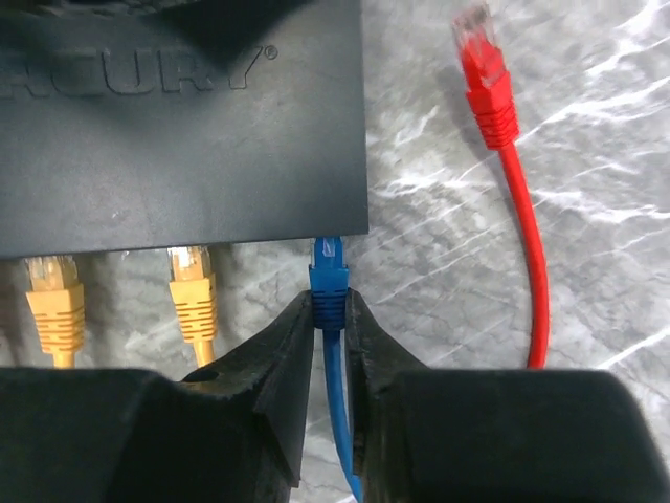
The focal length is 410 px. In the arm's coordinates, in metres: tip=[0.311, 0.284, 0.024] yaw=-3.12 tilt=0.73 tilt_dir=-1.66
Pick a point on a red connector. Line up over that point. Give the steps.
Red connector: pixel (487, 75)
Spot straight below the gripper: (328, 300)
Offset right in the picture ≈ 0.050 m
Offset up in the picture ≈ 0.075 m
Picture right, in the arm's axes = (cos(yaw), sin(yaw)) = (cos(-3.12), sin(-3.12)) = (-1.000, -0.022)
Picture up, in the arm's axes = (-sin(yaw), cos(yaw)) = (0.022, -1.000)
Move = offset right · picture right + offset up · picture up = 0.050 · (-1.000, -0.022) + 0.075 · (0.022, -1.000) = (-0.048, -0.076) m
Goal = tip + move = (0.311, 0.284) + (-0.048, -0.076) = (0.263, 0.208) m
Length of the move = √((-0.048)² + (-0.076)²) = 0.090 m
Lined up already (within 0.02 m)? 0.090 ≥ 0.02, so no
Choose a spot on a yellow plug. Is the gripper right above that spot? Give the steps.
Yellow plug: pixel (54, 296)
Spot straight below the gripper: (328, 300)
Offset right in the picture ≈ -0.087 m
Offset up in the picture ≈ 0.007 m
Picture right, in the arm's axes = (cos(yaw), sin(yaw)) = (cos(-3.12), sin(-3.12)) = (-1.000, -0.022)
Picture up, in the arm's axes = (-sin(yaw), cos(yaw)) = (0.022, -1.000)
Move = offset right · picture right + offset up · picture up = -0.087 · (-1.000, -0.022) + 0.007 · (0.022, -1.000) = (0.087, -0.005) m
Goal = tip + move = (0.311, 0.284) + (0.087, -0.005) = (0.398, 0.279) m
Length of the move = √(0.087² + (-0.005)²) = 0.087 m
Lined up (within 0.02 m)? 0.087 ≥ 0.02, so no
